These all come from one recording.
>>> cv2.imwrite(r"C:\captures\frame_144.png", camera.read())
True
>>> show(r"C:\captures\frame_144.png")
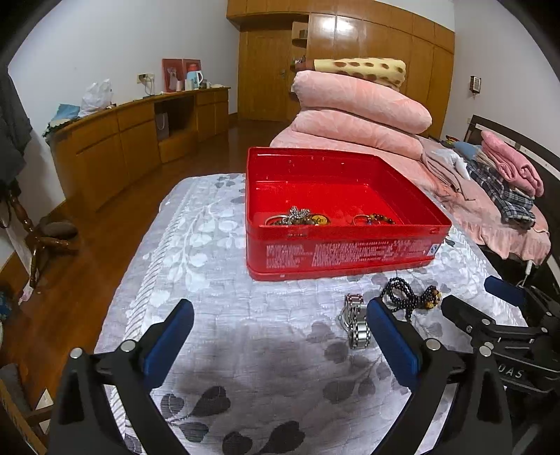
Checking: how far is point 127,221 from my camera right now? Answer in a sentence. Point 127,221 lies at roughly 105.5 centimeters from the camera.
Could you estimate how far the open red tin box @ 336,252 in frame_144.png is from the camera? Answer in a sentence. Seen from the camera, the open red tin box @ 336,252 in frame_144.png lies at a depth of 19.9 centimeters.
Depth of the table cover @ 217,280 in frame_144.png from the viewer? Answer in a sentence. The table cover @ 217,280 in frame_144.png is at a depth of 21.1 centimeters.
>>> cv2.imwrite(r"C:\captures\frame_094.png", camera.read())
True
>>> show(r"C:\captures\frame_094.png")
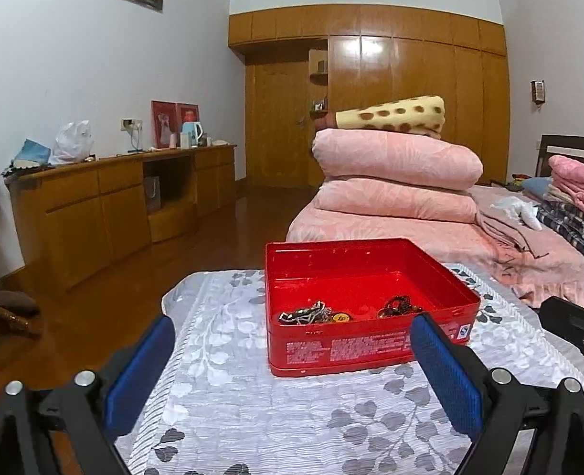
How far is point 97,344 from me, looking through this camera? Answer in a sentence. The z-distance from the camera to point 97,344 is 95.3 centimeters.
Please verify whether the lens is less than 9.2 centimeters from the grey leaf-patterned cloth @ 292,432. nope
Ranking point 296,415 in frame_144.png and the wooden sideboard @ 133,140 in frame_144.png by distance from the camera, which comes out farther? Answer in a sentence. Depth comparison of point 296,415 in frame_144.png and the wooden sideboard @ 133,140 in frame_144.png: the farther is the wooden sideboard @ 133,140 in frame_144.png.
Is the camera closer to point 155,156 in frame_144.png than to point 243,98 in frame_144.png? yep
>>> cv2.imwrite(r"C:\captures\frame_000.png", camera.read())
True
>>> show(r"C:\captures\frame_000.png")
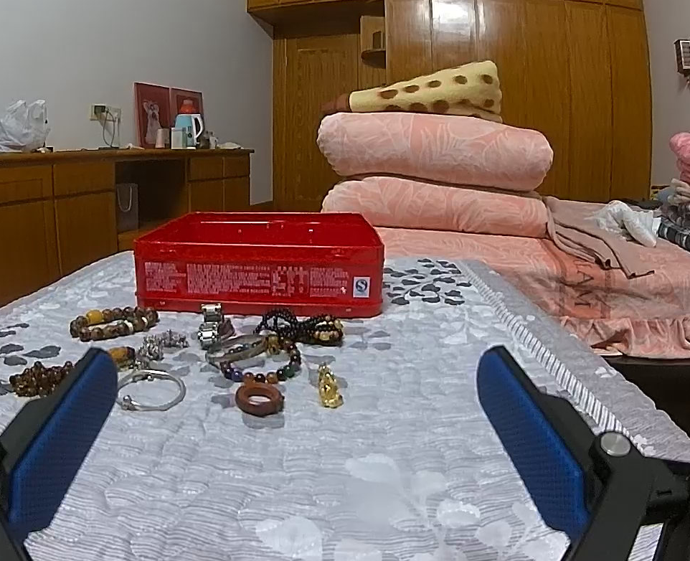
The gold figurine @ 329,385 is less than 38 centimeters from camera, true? yep
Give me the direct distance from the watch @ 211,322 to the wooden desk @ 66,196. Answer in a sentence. The distance of the watch @ 211,322 from the wooden desk @ 66,196 is about 168.3 centimeters.
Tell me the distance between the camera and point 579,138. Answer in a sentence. In this image, the depth of point 579,138 is roughly 304.8 centimeters.
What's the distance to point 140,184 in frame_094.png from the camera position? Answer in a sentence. The estimated depth of point 140,184 in frame_094.png from the camera is 166.1 centimeters.
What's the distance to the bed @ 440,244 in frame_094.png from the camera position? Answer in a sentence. From the lens, the bed @ 440,244 in frame_094.png is about 84.4 centimeters away.
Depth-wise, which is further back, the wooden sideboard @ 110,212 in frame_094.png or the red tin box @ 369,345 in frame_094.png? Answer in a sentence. Comparing the wooden sideboard @ 110,212 in frame_094.png with the red tin box @ 369,345 in frame_094.png, the object at greater depth is the wooden sideboard.
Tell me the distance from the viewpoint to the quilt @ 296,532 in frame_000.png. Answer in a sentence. The camera's distance to the quilt @ 296,532 in frame_000.png comes out to 16.4 centimeters.
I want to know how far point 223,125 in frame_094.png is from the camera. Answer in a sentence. Judging by eye, point 223,125 in frame_094.png is 345.5 centimeters from the camera.
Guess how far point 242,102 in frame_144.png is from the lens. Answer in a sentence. Relative to the camera, point 242,102 in frame_144.png sits at a depth of 336.0 centimeters.
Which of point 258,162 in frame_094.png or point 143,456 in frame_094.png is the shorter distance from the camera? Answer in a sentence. Between point 143,456 in frame_094.png and point 258,162 in frame_094.png, the nearer to the camera turns out to be point 143,456 in frame_094.png.
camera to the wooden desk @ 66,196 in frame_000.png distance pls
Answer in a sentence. The camera sees the wooden desk @ 66,196 in frame_000.png at a depth of 158.8 centimeters.
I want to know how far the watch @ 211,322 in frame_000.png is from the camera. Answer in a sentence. The watch @ 211,322 in frame_000.png appears at a camera distance of 35.0 centimeters.
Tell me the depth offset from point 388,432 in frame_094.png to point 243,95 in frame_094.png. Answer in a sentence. The depth gap between point 388,432 in frame_094.png and the farther point 243,95 in frame_094.png is 365.2 centimeters.
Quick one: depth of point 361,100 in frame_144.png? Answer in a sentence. Relative to the camera, point 361,100 in frame_144.png sits at a depth of 72.3 centimeters.
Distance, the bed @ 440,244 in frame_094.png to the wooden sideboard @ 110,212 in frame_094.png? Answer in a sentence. The distance from the bed @ 440,244 in frame_094.png to the wooden sideboard @ 110,212 in frame_094.png is 163.2 centimeters.
